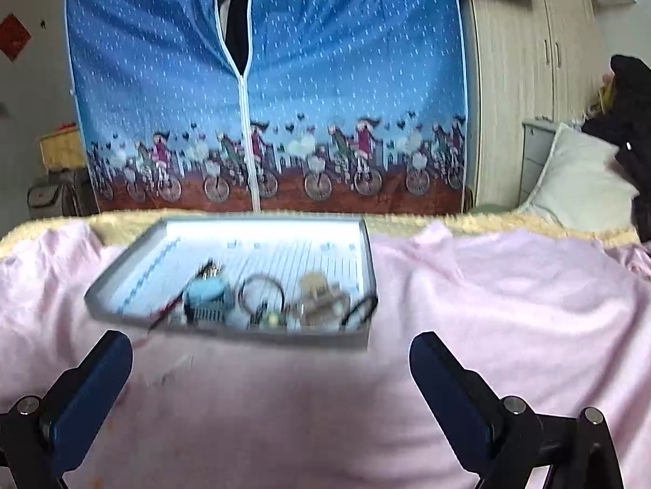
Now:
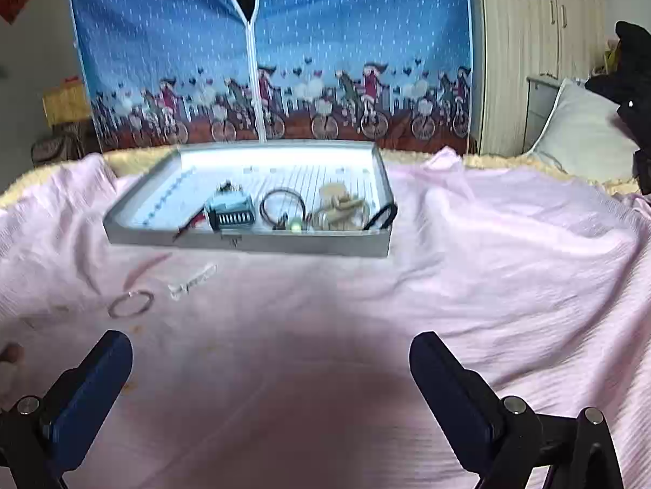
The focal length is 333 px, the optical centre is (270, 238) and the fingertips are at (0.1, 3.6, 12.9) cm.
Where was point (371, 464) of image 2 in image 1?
out of view
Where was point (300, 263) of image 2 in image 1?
[276, 359]
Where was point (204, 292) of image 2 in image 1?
[179, 387]
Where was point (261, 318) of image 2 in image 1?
[235, 419]
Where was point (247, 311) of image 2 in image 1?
[221, 410]
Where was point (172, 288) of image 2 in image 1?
[148, 380]
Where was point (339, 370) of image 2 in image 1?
[314, 477]
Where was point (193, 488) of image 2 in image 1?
out of view
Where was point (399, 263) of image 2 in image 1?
[379, 358]
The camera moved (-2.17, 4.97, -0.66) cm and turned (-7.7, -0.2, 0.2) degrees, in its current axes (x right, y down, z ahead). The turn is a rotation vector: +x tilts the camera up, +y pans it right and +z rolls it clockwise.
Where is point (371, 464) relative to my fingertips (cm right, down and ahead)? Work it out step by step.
Match in image 1: out of view, so can't triangulate
Estimated depth ~ 14.3 cm
Right of the camera ~ 5.4 cm
Down from the camera ~ 12.2 cm
From the fingertips = (right, down, depth) - fingertips = (5.4, 12.2, 14.3) - (0.1, 3.6, 12.9) = (5.3, 8.6, 1.4) cm
Between the fingers? no
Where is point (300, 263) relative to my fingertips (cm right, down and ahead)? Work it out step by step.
Match in image 1: (276, 359)
Lens distortion: too large to triangulate
Estimated depth ~ 32.7 cm
Right of the camera = (x - centre x) * depth / focal length = (300 - 270) * 32.7 / 333 = 2.9 cm
Down from the camera = (y - centre y) * depth / focal length = (263 - 238) * 32.7 / 333 = 2.5 cm
From the fingertips = (right, down, depth) - fingertips = (2.9, 2.5, 32.7) - (0.1, 3.6, 12.9) = (2.8, -1.1, 19.8) cm
Between the fingers? no
